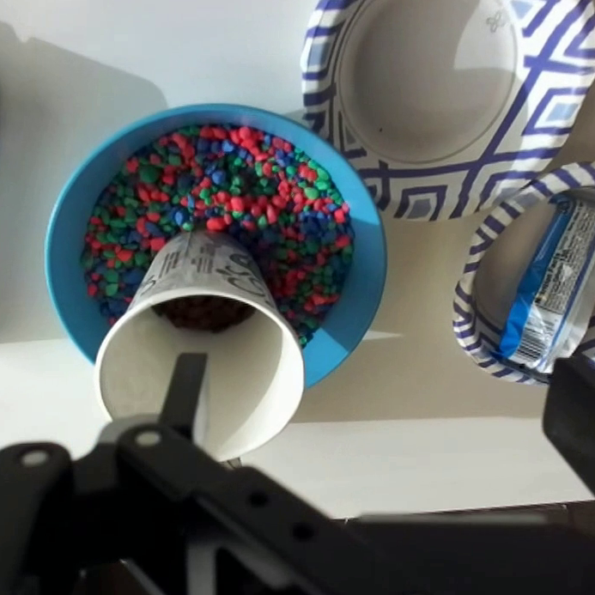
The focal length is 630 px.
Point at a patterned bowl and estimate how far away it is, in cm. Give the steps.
Location: (444, 82)
Edge pixels: (305, 110), (579, 110)
Apparent size = 579 - 305 = 274 px
Actual size ≈ 14.2 cm
Depth = focal length · actual size / apparent size = 630 · 14.2 / 274 = 32.6 cm
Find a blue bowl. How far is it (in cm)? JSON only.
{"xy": [344, 327], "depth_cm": 35.6}
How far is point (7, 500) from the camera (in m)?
0.096
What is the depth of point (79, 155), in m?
0.357
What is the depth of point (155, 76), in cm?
33.9
